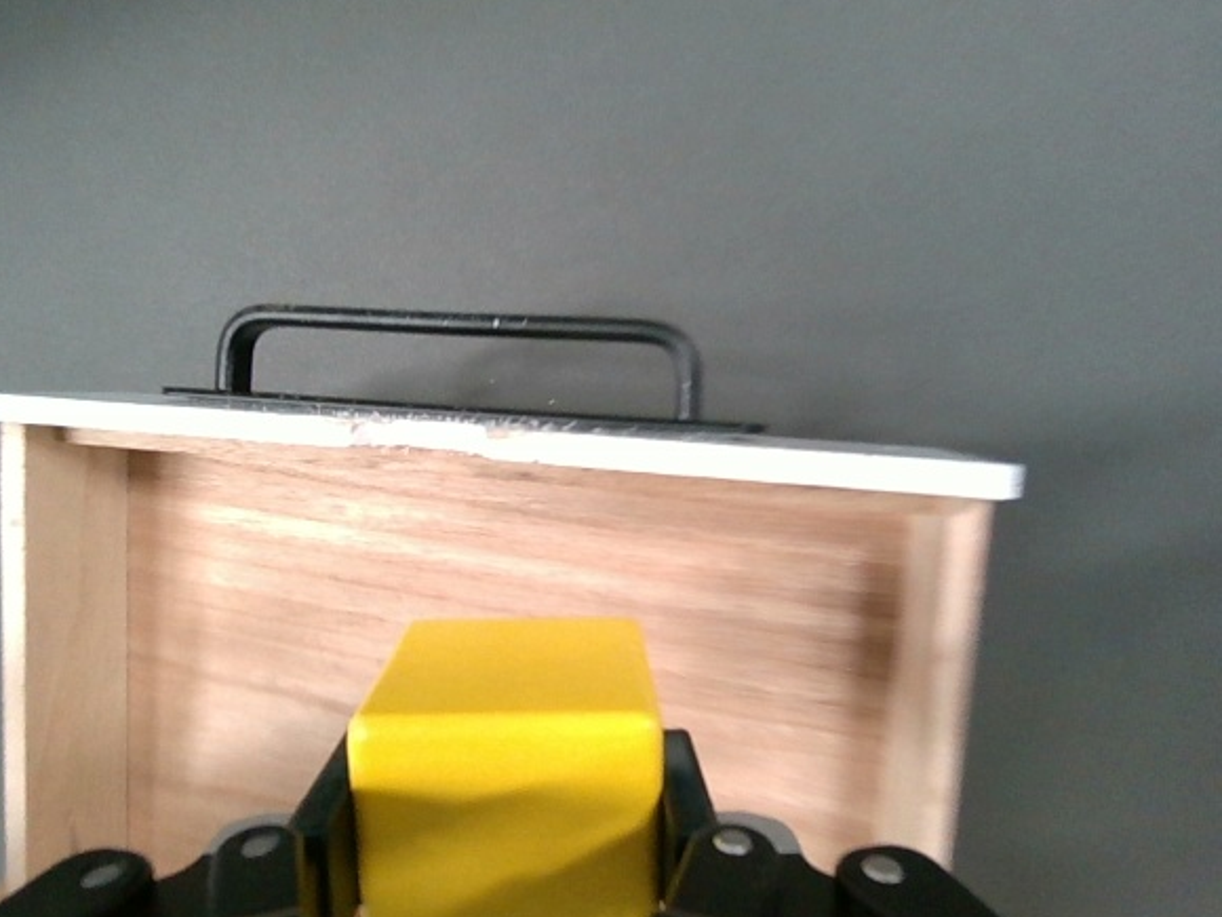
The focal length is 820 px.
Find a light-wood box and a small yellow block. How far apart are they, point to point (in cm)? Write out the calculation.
Light-wood box: pixel (218, 570), depth ~ 31.6 cm
Small yellow block: pixel (502, 743), depth ~ 12.6 cm
Difference across the image ~ 12.3 cm
Depth difference = 31.6 - 12.6 = 19.0 cm
Total distance = sqrt(difference across the image**2 + depth difference**2) = sqrt(12.3**2 + 19.0**2) = 22.6 cm
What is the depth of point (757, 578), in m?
0.28
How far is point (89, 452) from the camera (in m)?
0.29
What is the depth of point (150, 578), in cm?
32.0
